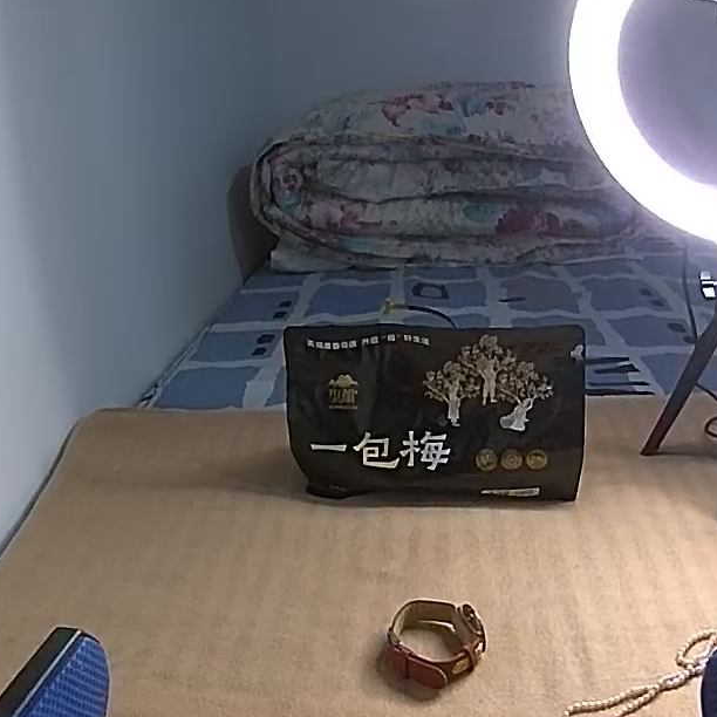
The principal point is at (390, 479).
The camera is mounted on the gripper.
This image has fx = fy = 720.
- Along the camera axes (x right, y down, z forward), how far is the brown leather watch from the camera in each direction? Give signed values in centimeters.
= 4.1, 11.6, 43.1
